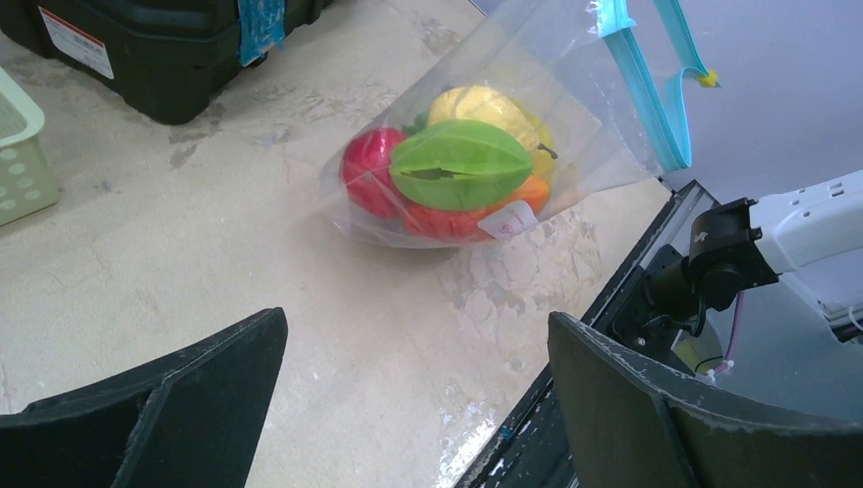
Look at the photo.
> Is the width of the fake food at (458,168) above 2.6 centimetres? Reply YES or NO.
YES
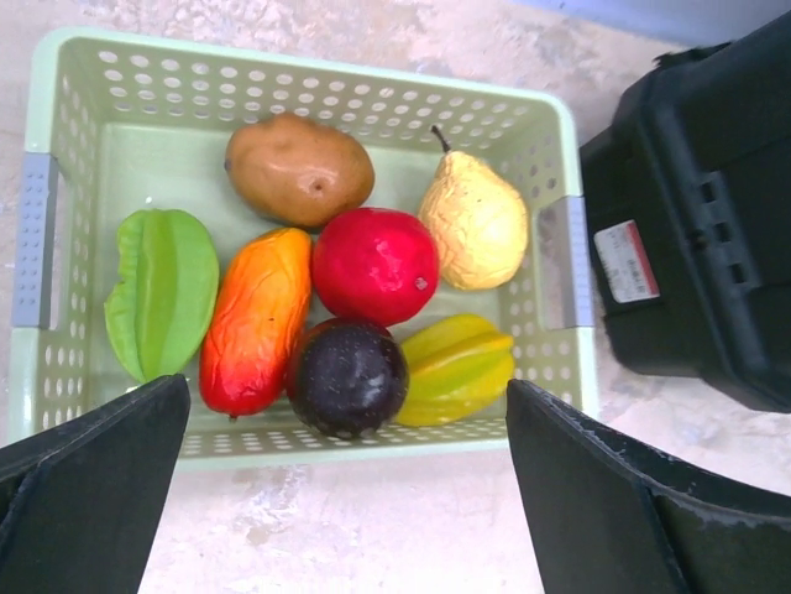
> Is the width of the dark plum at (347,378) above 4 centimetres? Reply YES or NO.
YES
